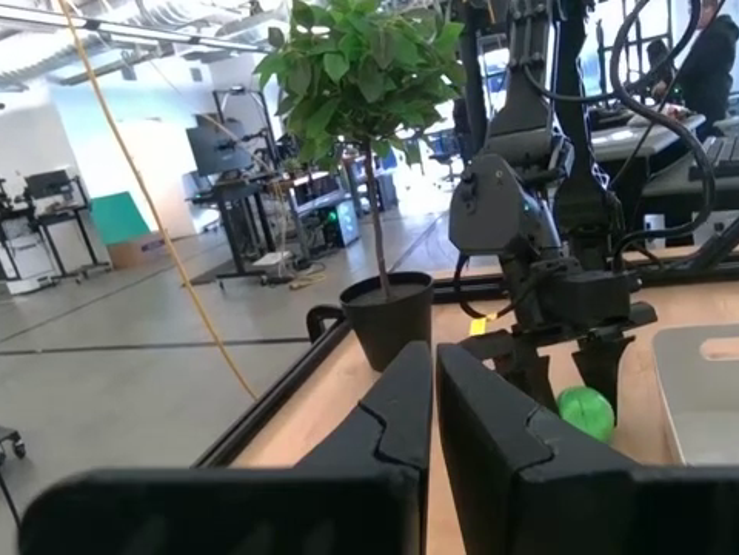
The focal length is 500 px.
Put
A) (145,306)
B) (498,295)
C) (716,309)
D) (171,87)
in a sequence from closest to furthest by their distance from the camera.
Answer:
(716,309), (498,295), (145,306), (171,87)

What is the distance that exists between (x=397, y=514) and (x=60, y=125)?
7.126m

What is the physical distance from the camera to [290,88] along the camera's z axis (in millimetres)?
497

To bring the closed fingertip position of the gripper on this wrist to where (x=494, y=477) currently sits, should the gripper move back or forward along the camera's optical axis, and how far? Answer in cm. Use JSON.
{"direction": "back", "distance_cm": 4.2}

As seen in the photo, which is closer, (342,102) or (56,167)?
(342,102)

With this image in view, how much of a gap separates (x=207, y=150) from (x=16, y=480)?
331.4 centimetres

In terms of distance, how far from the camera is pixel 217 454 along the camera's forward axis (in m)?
0.502

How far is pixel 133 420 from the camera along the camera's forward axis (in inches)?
105.95

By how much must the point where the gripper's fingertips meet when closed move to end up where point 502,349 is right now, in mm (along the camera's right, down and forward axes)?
(90, 36, 279)

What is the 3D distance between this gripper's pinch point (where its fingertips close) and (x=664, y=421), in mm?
372

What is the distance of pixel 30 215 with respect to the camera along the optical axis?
19.401 ft

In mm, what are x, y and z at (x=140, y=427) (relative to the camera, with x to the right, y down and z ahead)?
(-1175, 774, 2597)

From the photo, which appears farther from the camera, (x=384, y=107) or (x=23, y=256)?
(x=23, y=256)

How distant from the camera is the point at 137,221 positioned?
252.23 inches

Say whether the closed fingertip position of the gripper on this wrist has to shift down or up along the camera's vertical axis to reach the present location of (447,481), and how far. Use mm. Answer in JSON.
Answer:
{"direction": "down", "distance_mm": 150}

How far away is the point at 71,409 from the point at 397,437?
3.512m

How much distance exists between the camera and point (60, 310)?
5.349m

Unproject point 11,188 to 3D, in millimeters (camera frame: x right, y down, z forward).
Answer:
(-4158, -1029, 5936)

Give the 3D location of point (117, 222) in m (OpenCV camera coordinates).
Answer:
(-3.127, -0.679, 6.322)

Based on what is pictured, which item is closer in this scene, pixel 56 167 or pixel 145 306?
pixel 145 306

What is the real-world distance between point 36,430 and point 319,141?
3.100m

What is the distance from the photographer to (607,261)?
2.374 ft

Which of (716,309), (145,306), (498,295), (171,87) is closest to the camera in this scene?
(716,309)

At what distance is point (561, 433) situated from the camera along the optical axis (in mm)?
65

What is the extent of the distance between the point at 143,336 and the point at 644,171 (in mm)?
3903

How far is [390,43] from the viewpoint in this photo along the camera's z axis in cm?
46.8

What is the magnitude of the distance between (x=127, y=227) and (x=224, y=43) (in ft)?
8.448
